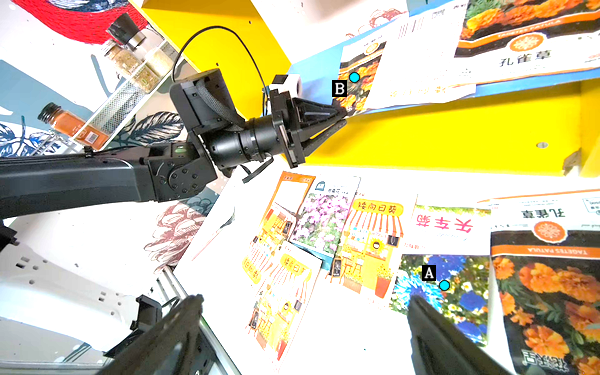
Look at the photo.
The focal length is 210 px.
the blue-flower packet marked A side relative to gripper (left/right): right
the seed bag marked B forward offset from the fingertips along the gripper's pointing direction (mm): 313
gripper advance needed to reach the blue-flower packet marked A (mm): 118
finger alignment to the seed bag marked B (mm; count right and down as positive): [82, -81]
